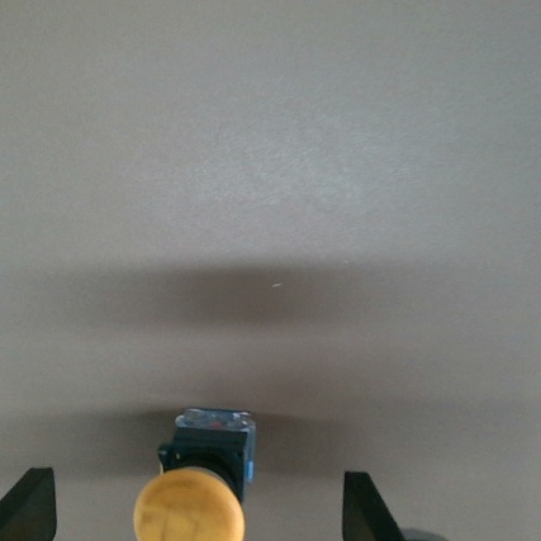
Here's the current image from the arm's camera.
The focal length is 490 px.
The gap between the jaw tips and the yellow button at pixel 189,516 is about 12 mm.
